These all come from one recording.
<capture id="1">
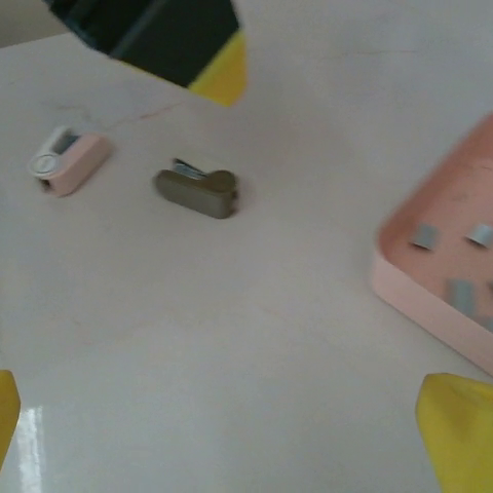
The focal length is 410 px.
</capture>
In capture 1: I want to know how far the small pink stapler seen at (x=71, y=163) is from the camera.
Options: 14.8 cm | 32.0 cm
32.0 cm
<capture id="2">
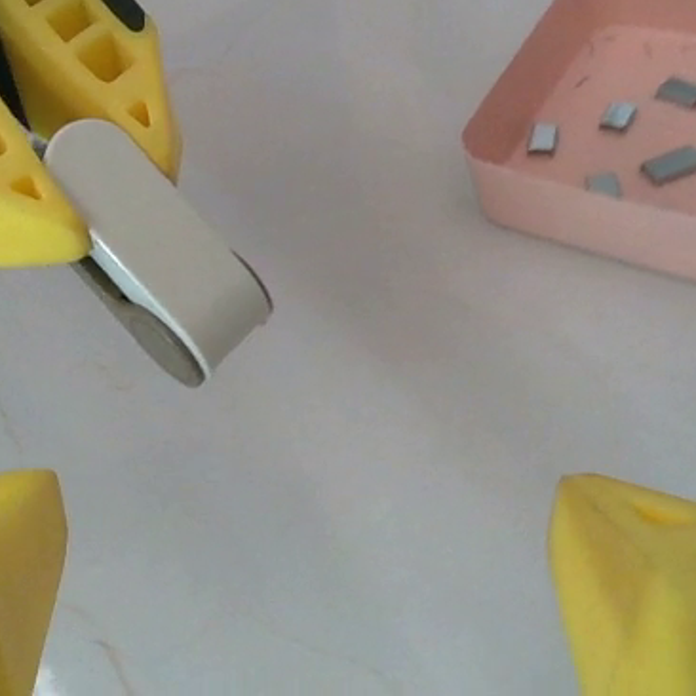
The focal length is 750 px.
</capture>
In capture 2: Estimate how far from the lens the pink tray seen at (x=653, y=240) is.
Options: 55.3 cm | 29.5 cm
29.5 cm
